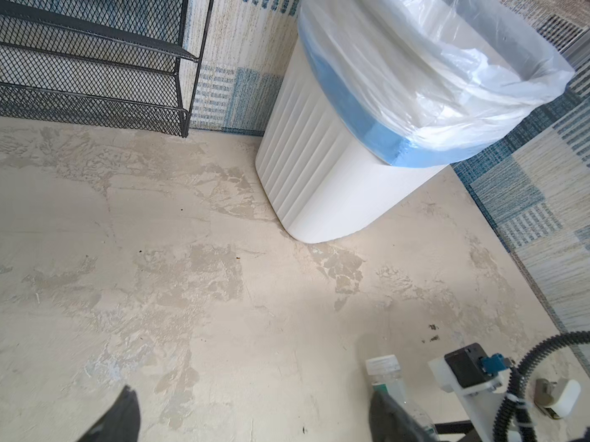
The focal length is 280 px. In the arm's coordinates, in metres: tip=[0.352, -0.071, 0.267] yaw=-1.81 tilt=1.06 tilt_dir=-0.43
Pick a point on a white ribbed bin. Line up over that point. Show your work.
White ribbed bin: at (330, 186)
Where the gripper would land: (176, 425)
Gap right in the image ≈ 0.140 m
Gap up in the image ≈ 0.233 m
Image right, in the arm's axes = (cos(yaw), sin(yaw)) = (cos(-1.81), sin(-1.81)) = (-0.237, -0.972)
Image up, in the arm's axes = (-sin(yaw), cos(yaw)) = (0.972, -0.237)
Move = gap right × image right + gap up × image up = 0.140 × (-0.237, -0.972) + 0.233 × (0.972, -0.237) = (0.193, -0.191) m
Goal = tip + move = (0.352, -0.071) + (0.193, -0.191) = (0.545, -0.262) m
Distance to move = √(0.193² + (-0.191)²) = 0.272 m
Already lined up (within 0.02 m)? 0.272 ≥ 0.02, so no
